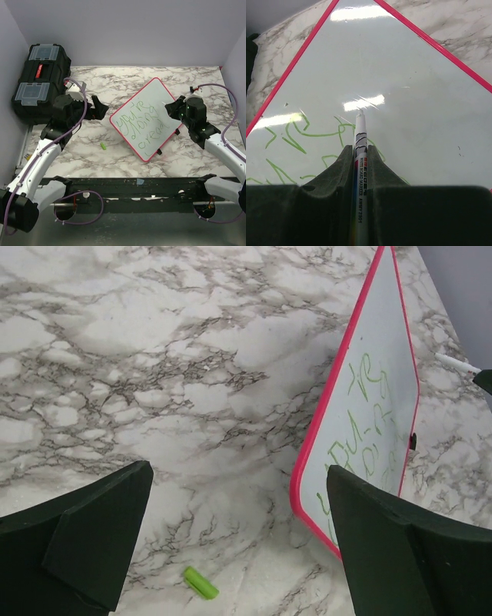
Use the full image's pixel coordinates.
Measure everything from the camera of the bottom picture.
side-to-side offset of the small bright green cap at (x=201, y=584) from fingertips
Roughly 1.7 in to the left for the small bright green cap at (x=201, y=584).
